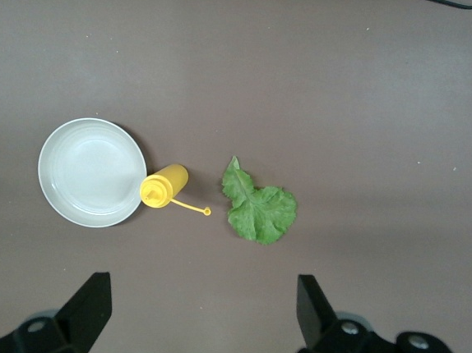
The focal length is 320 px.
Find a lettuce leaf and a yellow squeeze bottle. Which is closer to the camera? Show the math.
Lettuce leaf: at (261, 214), depth ≈ 57.4 cm
Yellow squeeze bottle: at (161, 185), depth ≈ 43.6 cm
Depths: 43.6 < 57.4
Answer: yellow squeeze bottle
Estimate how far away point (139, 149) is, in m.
0.556
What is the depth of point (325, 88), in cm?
55.1
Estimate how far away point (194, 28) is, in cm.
54.5
